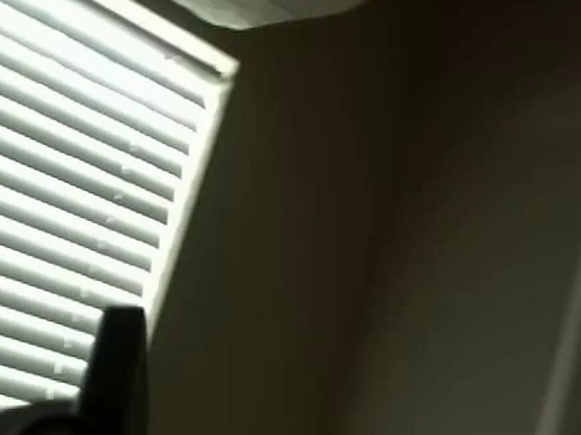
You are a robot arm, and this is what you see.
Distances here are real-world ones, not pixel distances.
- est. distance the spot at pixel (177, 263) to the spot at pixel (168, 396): 0.21 metres
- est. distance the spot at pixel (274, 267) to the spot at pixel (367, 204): 0.22 metres
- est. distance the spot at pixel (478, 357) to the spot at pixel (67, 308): 0.62 metres
